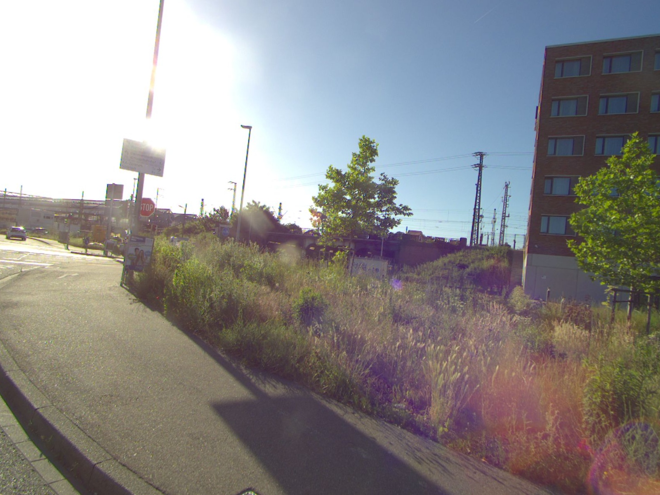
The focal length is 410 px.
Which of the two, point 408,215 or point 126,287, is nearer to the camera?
point 126,287

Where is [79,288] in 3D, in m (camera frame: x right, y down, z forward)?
(-5.76, 0.91, 9.47)

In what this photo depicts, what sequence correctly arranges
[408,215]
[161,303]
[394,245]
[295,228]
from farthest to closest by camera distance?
[295,228] → [394,245] → [408,215] → [161,303]

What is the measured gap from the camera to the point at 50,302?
733 centimetres

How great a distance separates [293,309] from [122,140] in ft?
22.3

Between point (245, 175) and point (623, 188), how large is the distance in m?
19.6

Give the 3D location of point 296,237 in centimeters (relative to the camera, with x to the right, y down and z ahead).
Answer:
(-490, -137, 6027)

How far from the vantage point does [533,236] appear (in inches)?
1266

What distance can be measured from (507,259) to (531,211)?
983cm

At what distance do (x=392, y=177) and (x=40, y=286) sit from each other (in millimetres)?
12635

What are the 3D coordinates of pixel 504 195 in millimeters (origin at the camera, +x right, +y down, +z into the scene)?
(32950, -9362, 76508)

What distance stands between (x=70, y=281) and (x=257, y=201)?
5823cm

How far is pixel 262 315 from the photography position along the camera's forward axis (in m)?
6.92

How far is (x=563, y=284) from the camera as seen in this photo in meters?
31.1

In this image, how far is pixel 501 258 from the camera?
4449cm

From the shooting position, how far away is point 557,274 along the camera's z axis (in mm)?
31293

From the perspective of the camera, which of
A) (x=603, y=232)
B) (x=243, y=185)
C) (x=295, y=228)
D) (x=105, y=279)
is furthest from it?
(x=295, y=228)

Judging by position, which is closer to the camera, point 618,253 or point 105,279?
point 618,253

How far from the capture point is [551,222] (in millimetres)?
32007

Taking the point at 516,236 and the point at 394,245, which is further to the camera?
the point at 394,245

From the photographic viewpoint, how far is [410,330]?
19.2ft

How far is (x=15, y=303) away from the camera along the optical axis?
6.91m

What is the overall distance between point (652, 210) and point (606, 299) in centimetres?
2254
